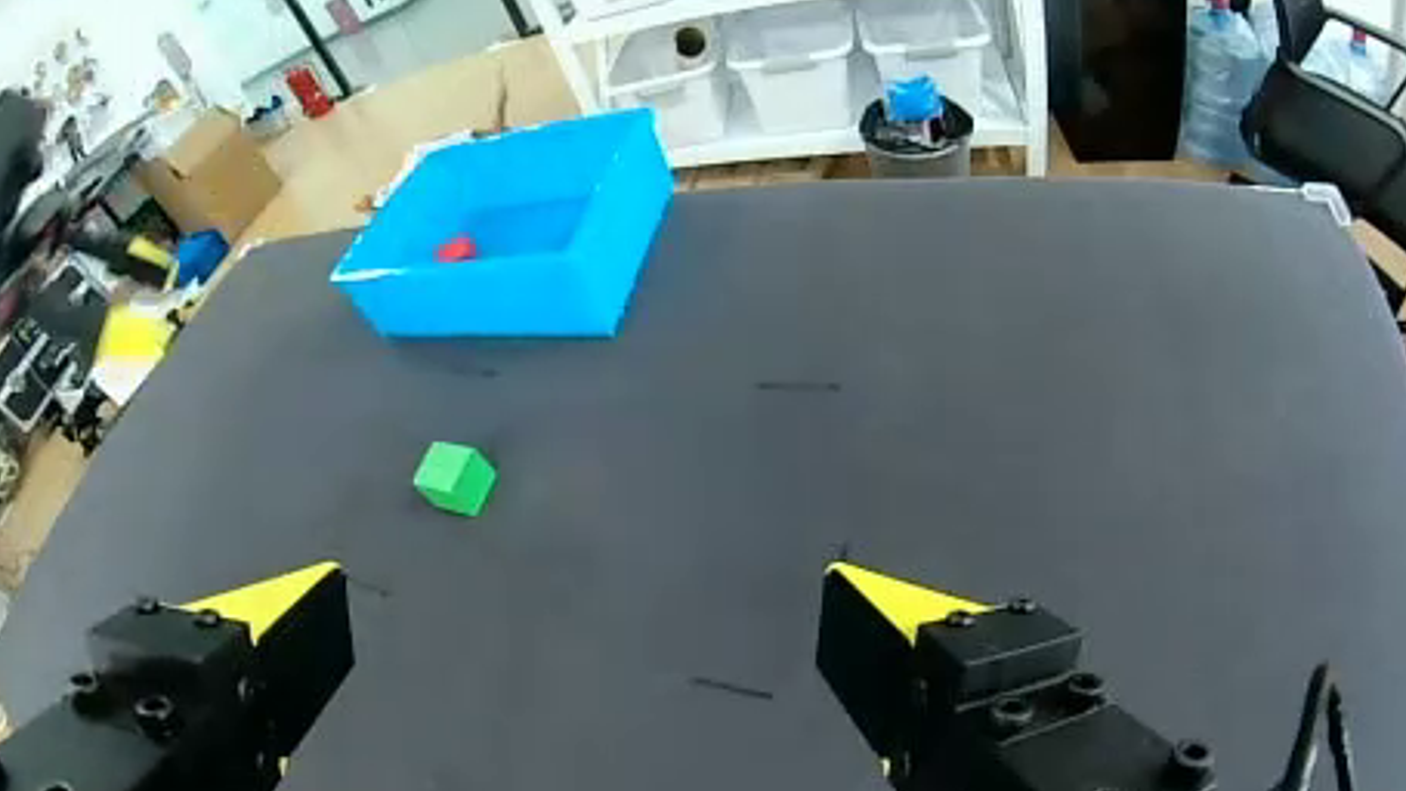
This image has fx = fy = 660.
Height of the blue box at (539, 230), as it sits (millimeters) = 74
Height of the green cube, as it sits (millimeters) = 27
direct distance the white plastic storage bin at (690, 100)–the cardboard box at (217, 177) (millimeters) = 2585
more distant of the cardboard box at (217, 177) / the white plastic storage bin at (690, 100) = cardboard box
